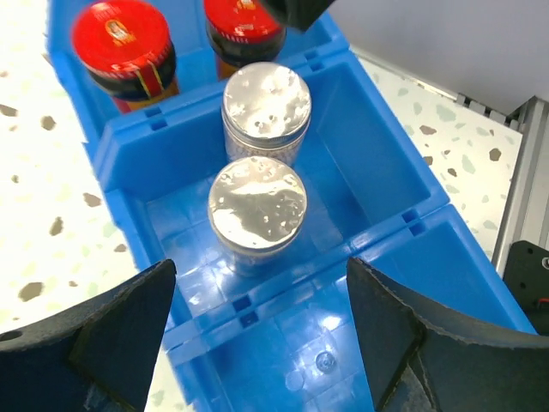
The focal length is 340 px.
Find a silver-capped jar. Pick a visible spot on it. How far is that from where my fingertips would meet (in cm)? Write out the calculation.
Where the fingertips would meet: at (261, 264), depth ≈ 14.8 cm
Silver-capped jar: at (266, 111), depth ≈ 20.9 cm
Ahead = object depth - fingertip depth = 20.9 - 14.8 = 6.1 cm
Right of the fingertips ≈ 0.0 cm
Down from the fingertips ≈ -8.5 cm
Straight-line distance = √(ahead² + right² + down²) = √(6.1² + 0.0² + (-8.5)²) = 10.5 cm
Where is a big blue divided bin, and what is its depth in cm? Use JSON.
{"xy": [371, 184], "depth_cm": 32.5}
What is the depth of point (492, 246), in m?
0.363
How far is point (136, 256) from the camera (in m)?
0.273
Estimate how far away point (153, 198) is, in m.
0.335
